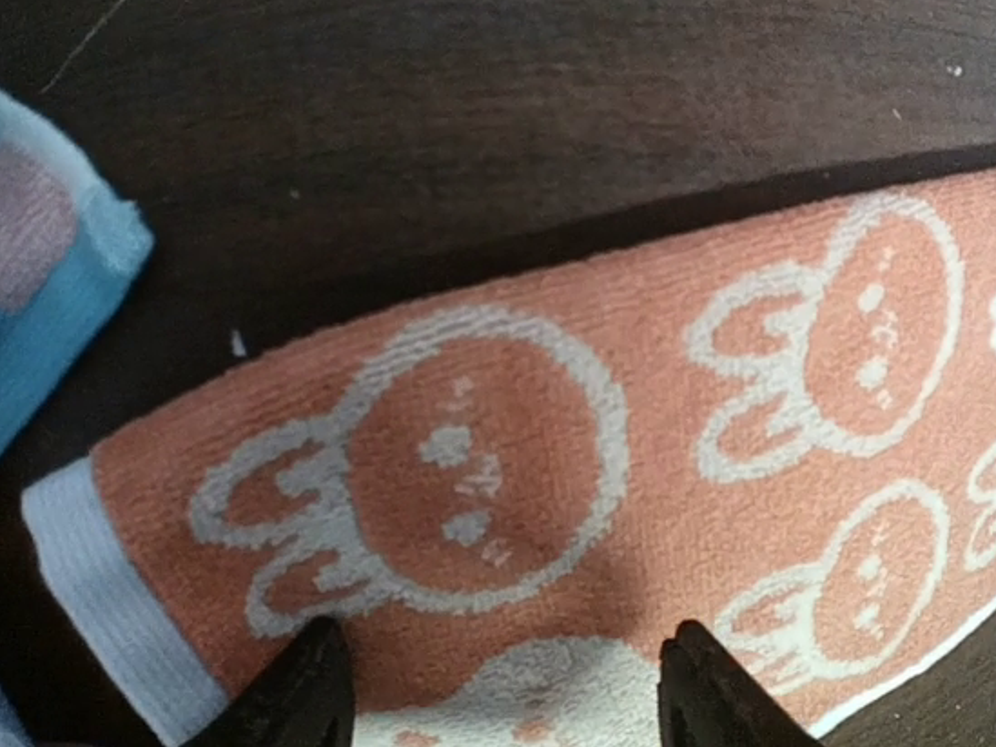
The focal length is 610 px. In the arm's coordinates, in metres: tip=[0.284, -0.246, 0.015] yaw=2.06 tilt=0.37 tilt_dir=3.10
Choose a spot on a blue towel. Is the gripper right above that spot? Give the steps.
Blue towel: pixel (24, 251)
Where the gripper would land: (501, 647)
Gap right in the image: about -0.074 m
Gap up in the image: about 0.068 m
Image right, in the arm's axes = (cos(yaw), sin(yaw)) = (cos(2.06), sin(2.06)) = (-0.470, 0.883)
Image up, in the arm's axes = (-sin(yaw), cos(yaw)) = (-0.883, -0.470)
Move = gap right * image right + gap up * image up = -0.074 * (-0.470, 0.883) + 0.068 * (-0.883, -0.470) = (-0.025, -0.097) m
Goal = tip + move = (0.284, -0.246) + (-0.025, -0.097) = (0.259, -0.343) m
Distance to move = sqrt((-0.025)^2 + (-0.097)^2) = 0.100 m
Lined up (within 0.02 m)? 0.100 >= 0.02, so no
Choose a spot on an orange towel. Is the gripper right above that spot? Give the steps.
Orange towel: pixel (775, 428)
Where the gripper would land: (501, 647)
Gap right in the image: about 0.049 m
Gap up in the image: about 0.036 m
Image right, in the arm's axes = (cos(yaw), sin(yaw)) = (cos(2.06), sin(2.06)) = (-0.470, 0.883)
Image up, in the arm's axes = (-sin(yaw), cos(yaw)) = (-0.883, -0.470)
Move = gap right * image right + gap up * image up = 0.049 * (-0.470, 0.883) + 0.036 * (-0.883, -0.470) = (-0.055, 0.026) m
Goal = tip + move = (0.284, -0.246) + (-0.055, 0.026) = (0.229, -0.220) m
Distance to move = sqrt((-0.055)^2 + 0.026^2) = 0.061 m
Lined up (within 0.02 m)? 0.061 >= 0.02, so no
